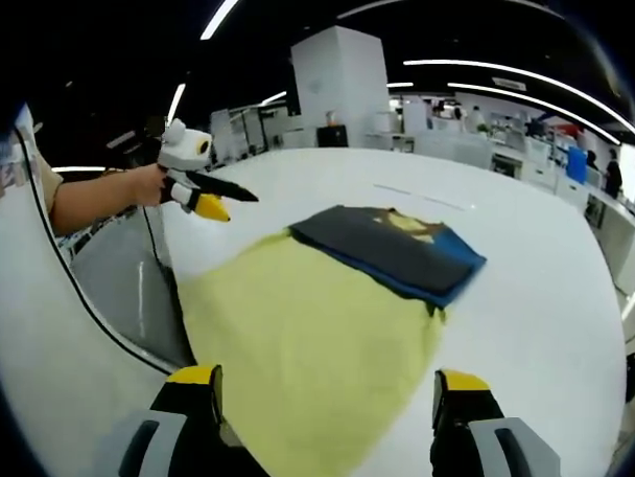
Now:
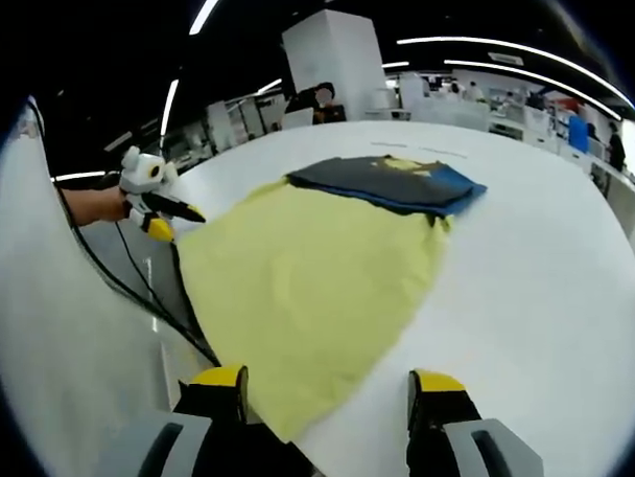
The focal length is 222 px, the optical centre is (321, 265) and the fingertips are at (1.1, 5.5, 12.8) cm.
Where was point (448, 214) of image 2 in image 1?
[447, 304]
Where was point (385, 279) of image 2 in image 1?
[382, 377]
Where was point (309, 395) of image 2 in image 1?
out of view
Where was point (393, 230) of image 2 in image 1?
[393, 318]
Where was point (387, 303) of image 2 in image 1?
[381, 403]
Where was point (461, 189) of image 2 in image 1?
[462, 267]
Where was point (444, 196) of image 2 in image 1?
[445, 278]
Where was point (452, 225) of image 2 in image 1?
[449, 313]
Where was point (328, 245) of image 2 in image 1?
[332, 330]
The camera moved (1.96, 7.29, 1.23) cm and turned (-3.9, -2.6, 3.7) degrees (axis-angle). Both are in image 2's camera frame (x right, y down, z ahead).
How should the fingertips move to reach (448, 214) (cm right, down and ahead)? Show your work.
Same point in image 1: (447, 304)
Lens distortion: too large to triangulate
Depth by eye: about 20.8 cm
Right of the camera: about 13.8 cm
Down from the camera: about -5.5 cm
Offset = (right, down, depth) - fingertips = (13.8, -5.5, 20.8) - (1.1, 5.5, 12.8) = (12.7, -11.0, 8.0) cm
Between the fingers? no
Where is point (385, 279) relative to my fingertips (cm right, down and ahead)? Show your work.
Same point in image 1: (382, 377)
Lens distortion: too large to triangulate
Depth by eye: about 16.8 cm
Right of the camera: about 5.1 cm
Down from the camera: about 1.1 cm
Offset = (right, down, depth) - fingertips = (5.1, 1.1, 16.8) - (1.1, 5.5, 12.8) = (4.0, -4.4, 4.0) cm
Between the fingers? no
